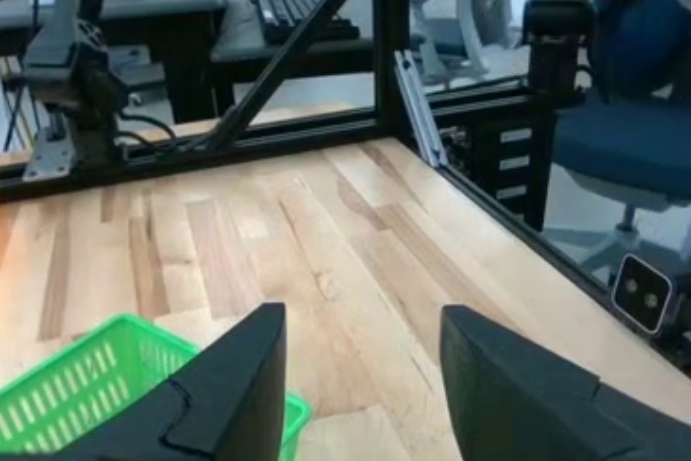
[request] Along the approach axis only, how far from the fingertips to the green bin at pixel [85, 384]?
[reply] 8.4 inches or so.
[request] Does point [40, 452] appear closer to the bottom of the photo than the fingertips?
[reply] Yes.
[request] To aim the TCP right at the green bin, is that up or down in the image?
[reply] Down.
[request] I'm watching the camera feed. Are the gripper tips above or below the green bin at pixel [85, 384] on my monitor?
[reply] In the image, the gripper tips are above the green bin at pixel [85, 384].
